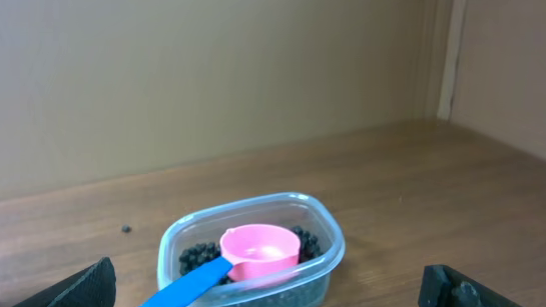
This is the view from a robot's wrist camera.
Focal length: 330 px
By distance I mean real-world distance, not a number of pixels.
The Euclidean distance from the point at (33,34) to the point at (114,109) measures 15.4 cm.
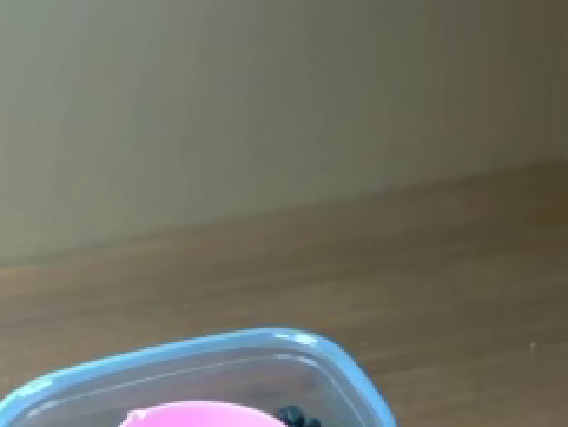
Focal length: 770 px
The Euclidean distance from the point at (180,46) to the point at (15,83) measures 13.0 cm.
